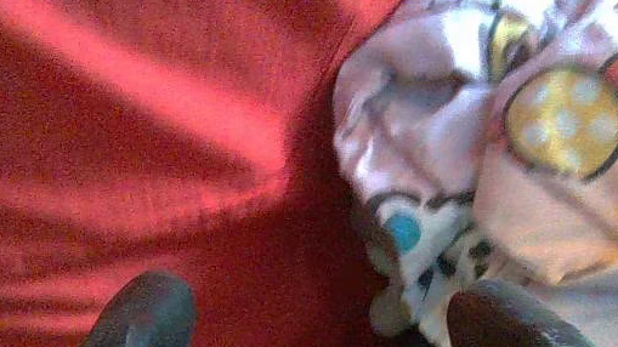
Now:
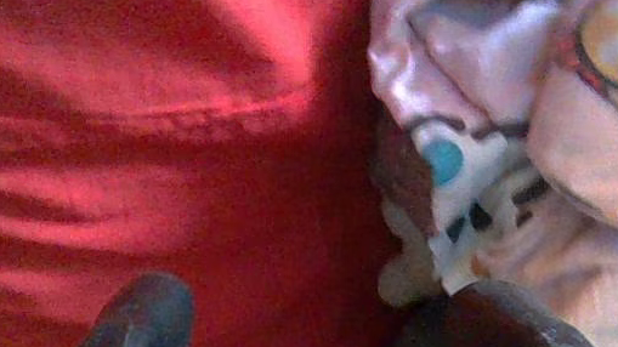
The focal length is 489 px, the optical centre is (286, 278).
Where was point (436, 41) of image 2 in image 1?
[390, 125]
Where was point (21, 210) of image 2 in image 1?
[49, 308]
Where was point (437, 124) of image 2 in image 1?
[397, 199]
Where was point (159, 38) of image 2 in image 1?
[156, 164]
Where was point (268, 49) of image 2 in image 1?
[247, 152]
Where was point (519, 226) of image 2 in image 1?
[477, 276]
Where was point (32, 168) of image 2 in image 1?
[57, 274]
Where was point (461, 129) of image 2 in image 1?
[418, 200]
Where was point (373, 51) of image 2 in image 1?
[338, 136]
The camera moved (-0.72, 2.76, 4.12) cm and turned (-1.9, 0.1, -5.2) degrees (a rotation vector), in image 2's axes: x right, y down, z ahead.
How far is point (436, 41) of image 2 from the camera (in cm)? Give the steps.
Match in image 1: (390, 125)
Lens distortion: small
Corrected for the turn = (390, 125) rotated by (1.9, -0.1, 5.2) degrees = (405, 117)
Parallax in y = 117 - 41 = 76 px
Pixels from centre = 117 - 278 = -161 px
Depth = (focal length * move down - pixels from centre * move ahead) / parallax = (489 * 2.76 - (-161) * 4.12) / 76 = (1349.64 - (-663.32)) / 76 = 2012.96 / 76 = 26.5 cm
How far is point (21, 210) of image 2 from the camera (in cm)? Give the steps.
Match in image 1: (49, 308)
Lens distortion: small
Corrected for the turn = (49, 308) rotated by (1.9, -0.1, 5.2) degrees = (47, 270)
Parallax in y = 270 - 210 = 60 px
Pixels from centre = 270 - 278 = -8 px
Depth = (focal length * move down - pixels from centre * move ahead) / parallax = (489 * 2.76 - (-8) * 4.12) / 60 = (1349.64 - (-32.96)) / 60 = 1382.6 / 60 = 23.0 cm
